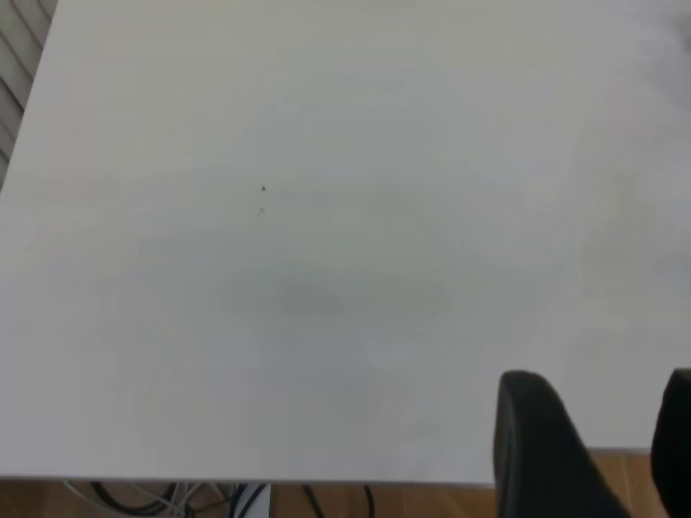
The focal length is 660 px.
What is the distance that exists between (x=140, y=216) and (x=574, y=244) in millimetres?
352

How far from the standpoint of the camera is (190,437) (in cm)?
46.4

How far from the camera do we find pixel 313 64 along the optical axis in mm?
618

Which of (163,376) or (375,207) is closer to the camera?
(163,376)

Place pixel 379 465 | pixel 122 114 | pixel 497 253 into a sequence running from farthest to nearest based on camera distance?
pixel 122 114 > pixel 497 253 > pixel 379 465

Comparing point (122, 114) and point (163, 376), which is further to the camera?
point (122, 114)

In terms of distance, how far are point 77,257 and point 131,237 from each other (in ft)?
0.143

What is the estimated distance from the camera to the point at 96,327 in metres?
0.502

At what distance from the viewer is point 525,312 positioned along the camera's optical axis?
50.2 cm

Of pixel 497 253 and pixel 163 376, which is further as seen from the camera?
pixel 497 253

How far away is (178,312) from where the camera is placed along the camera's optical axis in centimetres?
50.7

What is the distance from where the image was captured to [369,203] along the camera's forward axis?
1.799 feet

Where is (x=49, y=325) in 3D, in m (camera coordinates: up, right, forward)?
(-0.044, -0.229, 0.504)

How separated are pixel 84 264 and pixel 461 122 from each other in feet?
1.107

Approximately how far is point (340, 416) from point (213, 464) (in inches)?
3.65

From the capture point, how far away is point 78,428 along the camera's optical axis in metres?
0.468

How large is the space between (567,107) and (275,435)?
1.239ft

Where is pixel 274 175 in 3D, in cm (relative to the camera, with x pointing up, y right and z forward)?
(7.8, -6.6, 56.2)

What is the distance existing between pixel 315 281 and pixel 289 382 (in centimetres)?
8.3

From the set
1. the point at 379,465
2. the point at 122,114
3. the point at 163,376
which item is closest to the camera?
the point at 379,465

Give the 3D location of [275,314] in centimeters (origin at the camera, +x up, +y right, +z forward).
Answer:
(-3.7, -5.9, 50.5)

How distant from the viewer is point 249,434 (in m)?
0.464

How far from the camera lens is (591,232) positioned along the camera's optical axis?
53.2 cm
